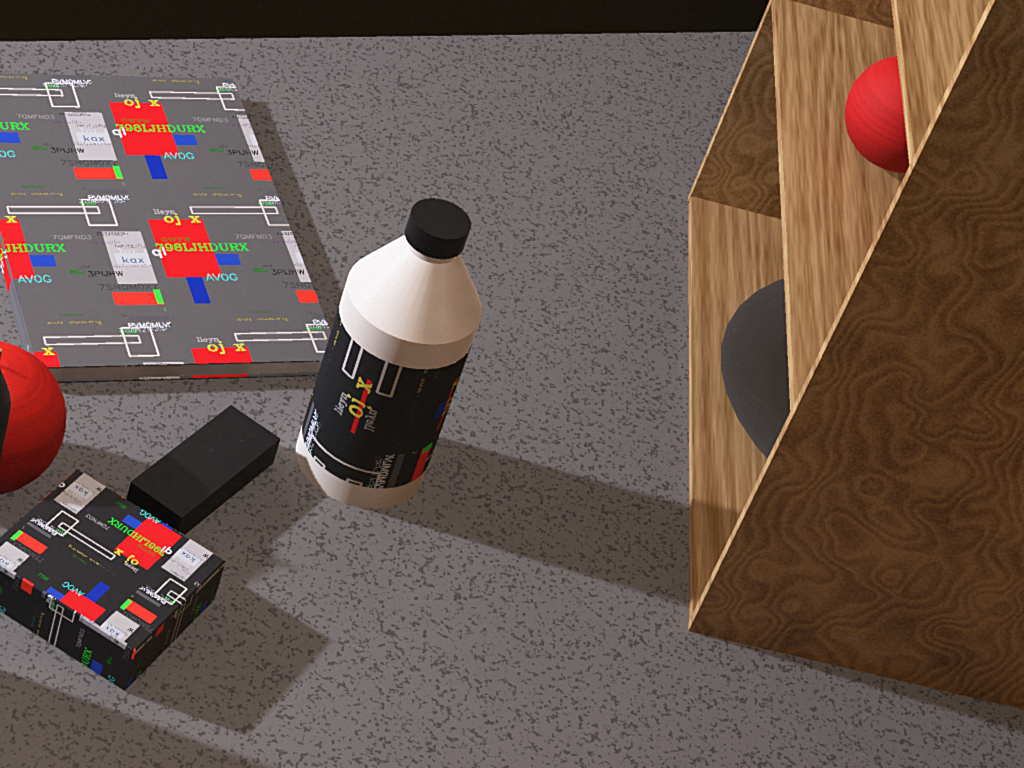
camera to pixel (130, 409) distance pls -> Its depth is about 1.30 m.
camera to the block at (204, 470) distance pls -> Its depth is about 1.26 m.
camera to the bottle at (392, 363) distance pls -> Its depth is about 1.23 m.
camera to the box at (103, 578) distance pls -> Its depth is about 1.17 m.
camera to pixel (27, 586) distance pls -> Its depth is about 1.16 m.
